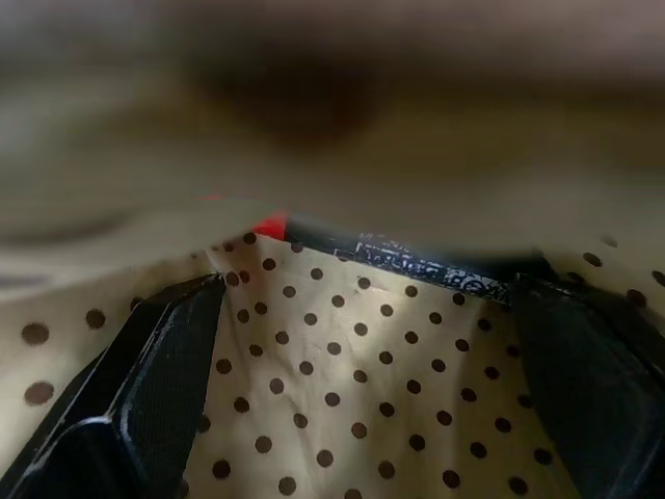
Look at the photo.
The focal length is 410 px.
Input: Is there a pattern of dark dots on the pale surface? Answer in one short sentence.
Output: Yes, the pale surface is covered in dark dots.
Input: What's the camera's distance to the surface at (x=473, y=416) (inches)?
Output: 4.0 inches.
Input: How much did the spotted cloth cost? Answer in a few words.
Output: Can't tell from the photo.
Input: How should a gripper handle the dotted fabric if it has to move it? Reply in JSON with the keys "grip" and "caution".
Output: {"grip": "pinch a fold of the cloth gently between the fingers", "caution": "lift slowly so it doesn't snag or drag nearby items along"}
